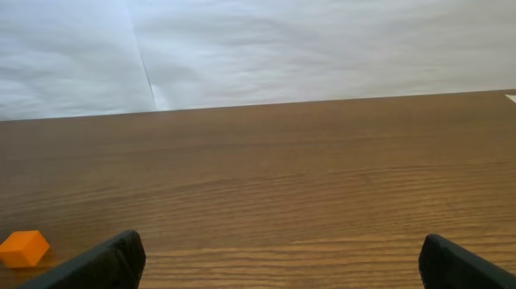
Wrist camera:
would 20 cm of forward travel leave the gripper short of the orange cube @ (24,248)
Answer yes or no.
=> No.
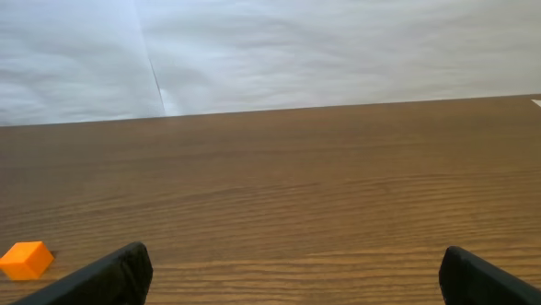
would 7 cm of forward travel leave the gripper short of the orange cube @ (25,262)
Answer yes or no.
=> Yes.
